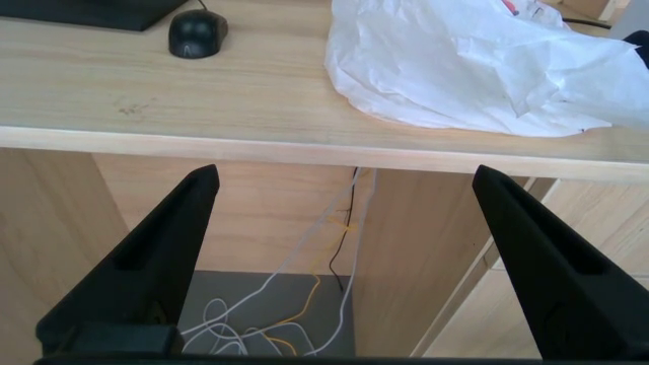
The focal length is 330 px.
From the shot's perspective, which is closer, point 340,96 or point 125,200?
point 340,96

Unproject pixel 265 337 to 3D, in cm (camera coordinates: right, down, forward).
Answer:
(-19.0, 46.7, 104.6)

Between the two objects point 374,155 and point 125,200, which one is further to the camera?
point 125,200

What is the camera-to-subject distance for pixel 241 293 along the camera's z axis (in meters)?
1.131

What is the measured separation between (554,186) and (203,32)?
0.344m

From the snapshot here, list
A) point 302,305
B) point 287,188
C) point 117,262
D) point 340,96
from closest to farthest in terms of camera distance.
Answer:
point 117,262 < point 340,96 < point 287,188 < point 302,305

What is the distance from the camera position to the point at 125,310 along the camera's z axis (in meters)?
0.069

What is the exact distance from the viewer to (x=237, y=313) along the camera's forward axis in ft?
3.571

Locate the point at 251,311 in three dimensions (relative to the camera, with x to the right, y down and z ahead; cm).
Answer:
(-24.2, 40.5, 109.5)

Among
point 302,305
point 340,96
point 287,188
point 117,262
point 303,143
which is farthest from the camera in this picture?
point 302,305

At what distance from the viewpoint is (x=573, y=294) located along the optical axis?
0.079m

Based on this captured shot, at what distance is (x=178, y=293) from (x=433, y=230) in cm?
45.6

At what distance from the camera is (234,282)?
1158 mm

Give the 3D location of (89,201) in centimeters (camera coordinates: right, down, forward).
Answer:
(-59.1, 3.3, 82.9)

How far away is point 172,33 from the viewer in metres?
0.317

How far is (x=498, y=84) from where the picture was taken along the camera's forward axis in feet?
0.671

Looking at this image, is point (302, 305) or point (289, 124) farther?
point (302, 305)

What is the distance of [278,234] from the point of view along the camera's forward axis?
1.046 meters

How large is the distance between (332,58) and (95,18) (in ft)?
0.941

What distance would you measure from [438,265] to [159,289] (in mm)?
453

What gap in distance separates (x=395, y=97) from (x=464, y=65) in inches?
2.43

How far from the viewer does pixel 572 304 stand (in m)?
0.080

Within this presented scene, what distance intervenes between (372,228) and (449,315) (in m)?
0.426
